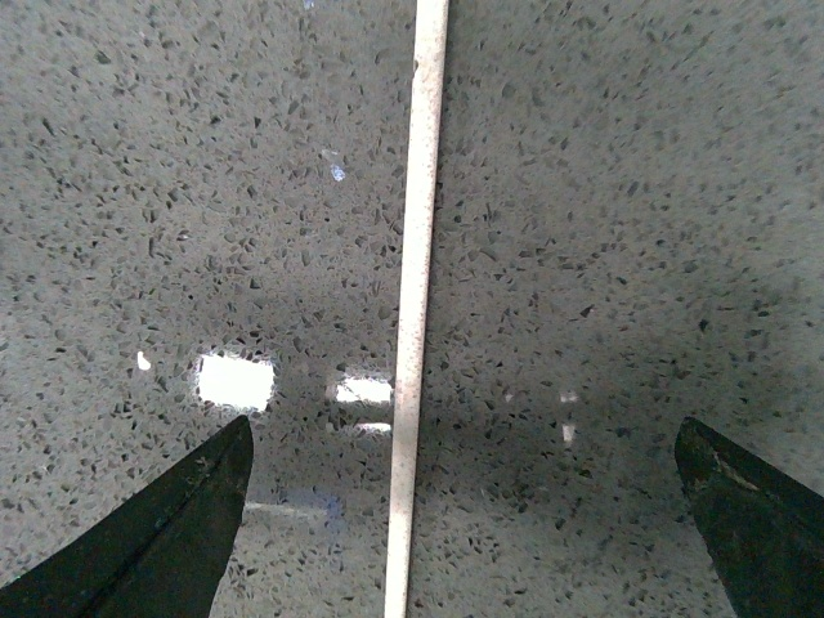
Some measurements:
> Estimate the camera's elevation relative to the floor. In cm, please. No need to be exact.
It's 12 centimetres up.
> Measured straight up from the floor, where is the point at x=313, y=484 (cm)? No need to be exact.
Its height is 0 centimetres.
